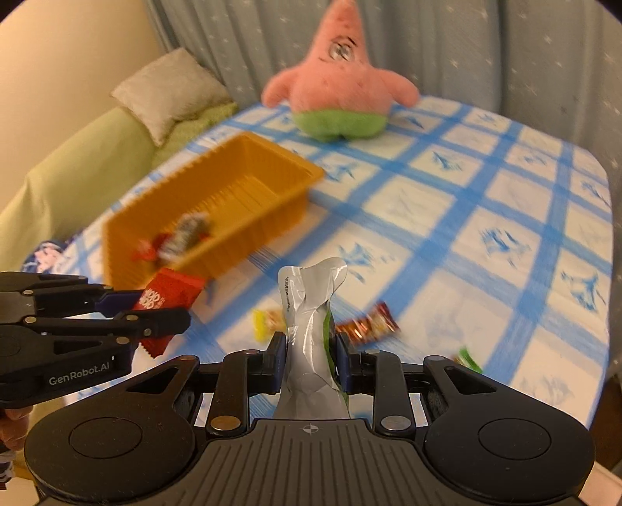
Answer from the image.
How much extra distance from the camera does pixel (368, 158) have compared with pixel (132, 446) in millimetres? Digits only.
361
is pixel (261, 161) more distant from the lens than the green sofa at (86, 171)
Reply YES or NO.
NO
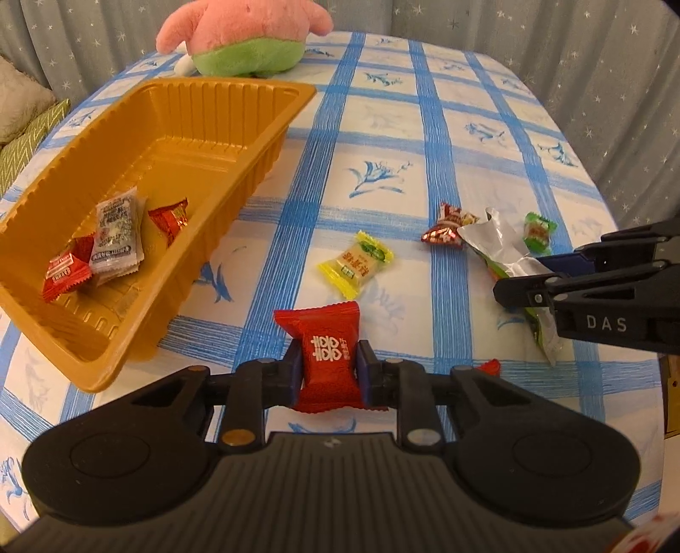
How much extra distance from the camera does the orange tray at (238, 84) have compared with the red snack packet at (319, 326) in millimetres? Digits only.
96
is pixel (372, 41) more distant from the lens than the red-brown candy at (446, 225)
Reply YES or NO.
YES
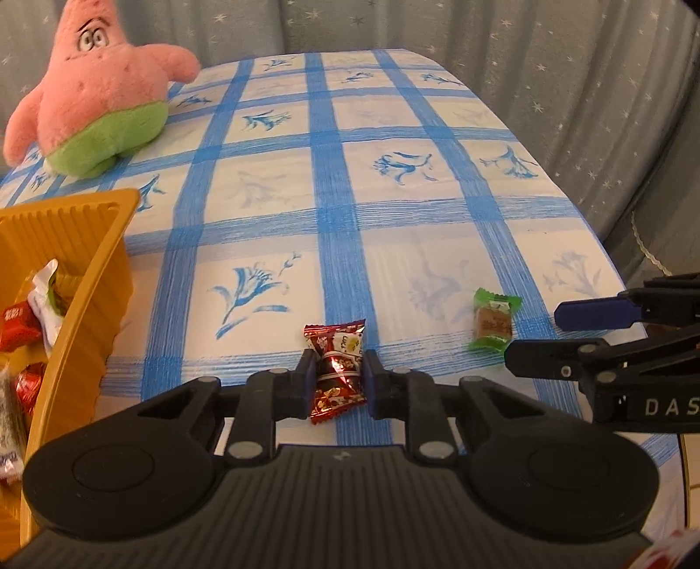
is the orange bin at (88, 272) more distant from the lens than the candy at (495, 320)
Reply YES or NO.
NO
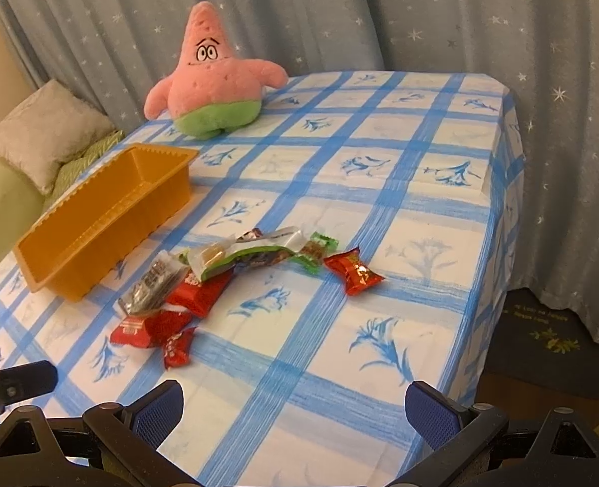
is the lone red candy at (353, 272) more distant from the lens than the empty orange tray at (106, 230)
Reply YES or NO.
NO
